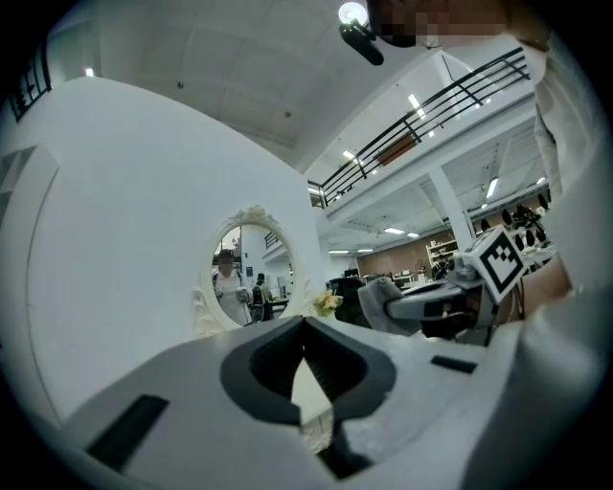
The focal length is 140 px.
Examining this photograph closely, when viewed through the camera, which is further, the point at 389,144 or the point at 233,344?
the point at 389,144

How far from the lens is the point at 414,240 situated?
551.8cm

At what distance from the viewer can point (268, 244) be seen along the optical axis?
838 millimetres

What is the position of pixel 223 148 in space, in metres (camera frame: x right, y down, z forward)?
(-0.569, -0.666, 0.808)

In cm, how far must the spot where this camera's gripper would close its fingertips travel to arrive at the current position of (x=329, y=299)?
80.3

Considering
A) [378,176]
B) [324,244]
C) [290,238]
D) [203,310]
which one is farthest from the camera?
[324,244]

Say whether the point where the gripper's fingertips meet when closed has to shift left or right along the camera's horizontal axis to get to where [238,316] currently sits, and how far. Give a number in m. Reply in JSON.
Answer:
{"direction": "left", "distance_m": 0.334}

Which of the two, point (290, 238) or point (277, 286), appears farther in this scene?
point (290, 238)

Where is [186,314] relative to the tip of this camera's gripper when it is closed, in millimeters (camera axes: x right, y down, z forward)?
(-513, 240, 360)

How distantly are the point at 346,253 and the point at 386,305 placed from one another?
5.683 metres

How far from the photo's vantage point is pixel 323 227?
142.27 inches

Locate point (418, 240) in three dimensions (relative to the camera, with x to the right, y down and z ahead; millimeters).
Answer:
(4873, -187, 5374)

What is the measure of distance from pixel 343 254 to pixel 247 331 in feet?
18.974

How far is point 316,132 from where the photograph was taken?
3548mm

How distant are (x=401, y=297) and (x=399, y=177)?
8.701 ft

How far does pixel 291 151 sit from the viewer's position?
433.2 centimetres

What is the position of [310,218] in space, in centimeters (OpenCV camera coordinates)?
(3.5, -19.9, 107.7)

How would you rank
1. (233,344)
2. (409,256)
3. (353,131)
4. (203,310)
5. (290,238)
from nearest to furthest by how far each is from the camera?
(233,344) < (203,310) < (290,238) < (353,131) < (409,256)

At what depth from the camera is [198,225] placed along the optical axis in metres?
0.608

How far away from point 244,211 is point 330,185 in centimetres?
331.3

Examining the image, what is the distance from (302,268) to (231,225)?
47.4 cm

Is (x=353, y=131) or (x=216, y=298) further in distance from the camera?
(x=353, y=131)

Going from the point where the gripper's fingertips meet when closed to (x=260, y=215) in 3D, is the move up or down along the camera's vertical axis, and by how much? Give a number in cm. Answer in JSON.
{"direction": "up", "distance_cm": 22.1}

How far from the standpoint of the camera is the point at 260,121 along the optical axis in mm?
3203

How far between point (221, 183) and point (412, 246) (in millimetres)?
7111

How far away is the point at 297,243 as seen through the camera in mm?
920

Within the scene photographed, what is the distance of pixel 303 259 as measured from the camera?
0.899 m
